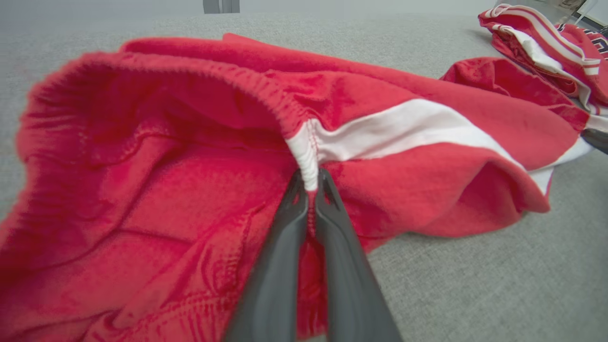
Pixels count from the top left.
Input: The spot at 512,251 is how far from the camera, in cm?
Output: Its depth is about 12.8 centimetres.
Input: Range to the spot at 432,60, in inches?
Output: Roughly 9.6 inches.
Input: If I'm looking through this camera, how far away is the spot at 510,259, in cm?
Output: Around 12.5 centimetres.
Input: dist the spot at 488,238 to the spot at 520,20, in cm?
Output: Best guess: 35.9 centimetres.
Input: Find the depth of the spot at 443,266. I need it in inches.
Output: It's about 4.5 inches away.
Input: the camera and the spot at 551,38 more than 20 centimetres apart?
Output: yes
